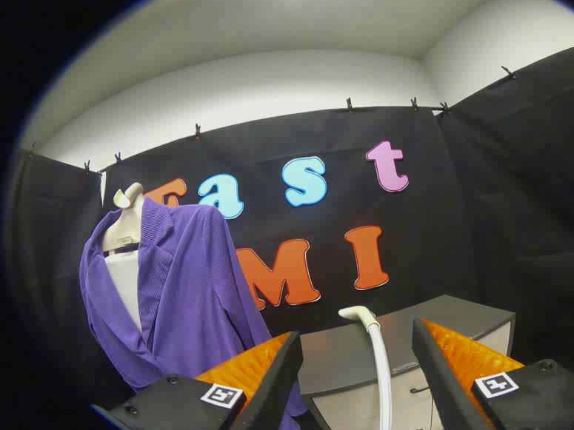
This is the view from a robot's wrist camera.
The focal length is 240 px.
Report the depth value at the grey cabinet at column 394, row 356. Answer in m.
~0.405 meters.
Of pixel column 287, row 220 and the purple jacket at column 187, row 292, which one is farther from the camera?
Pixel column 287, row 220.
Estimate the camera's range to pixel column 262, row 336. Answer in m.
~0.423 meters.
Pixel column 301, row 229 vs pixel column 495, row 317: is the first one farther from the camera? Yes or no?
Yes.
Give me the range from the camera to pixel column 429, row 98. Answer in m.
~1.404 meters.
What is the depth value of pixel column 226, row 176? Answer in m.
~1.218 meters.
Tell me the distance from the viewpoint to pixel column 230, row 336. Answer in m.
~0.383 meters.
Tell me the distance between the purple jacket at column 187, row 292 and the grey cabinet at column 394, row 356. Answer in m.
~0.457 meters.
